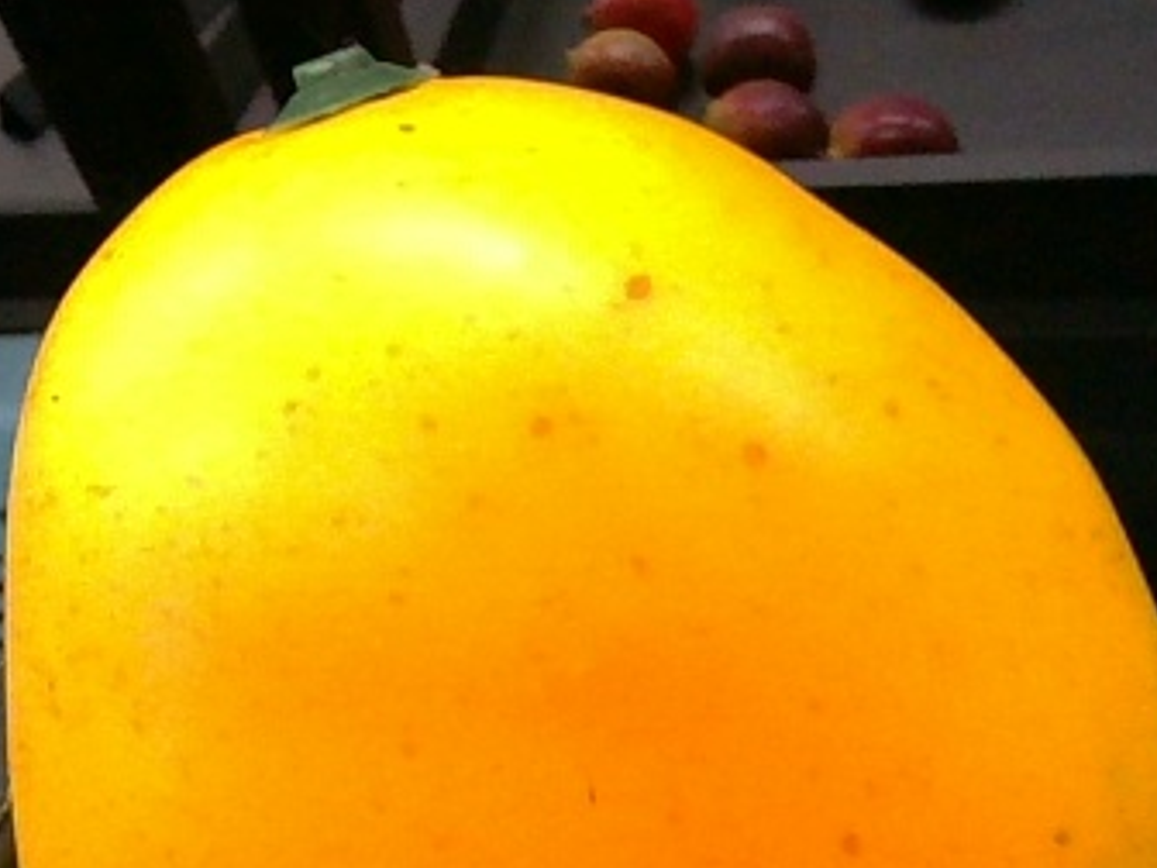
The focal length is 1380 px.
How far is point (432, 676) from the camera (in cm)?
6.0
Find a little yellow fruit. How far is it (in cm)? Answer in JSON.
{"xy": [597, 663], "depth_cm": 6.0}
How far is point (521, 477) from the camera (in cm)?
6.2
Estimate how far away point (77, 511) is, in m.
0.067
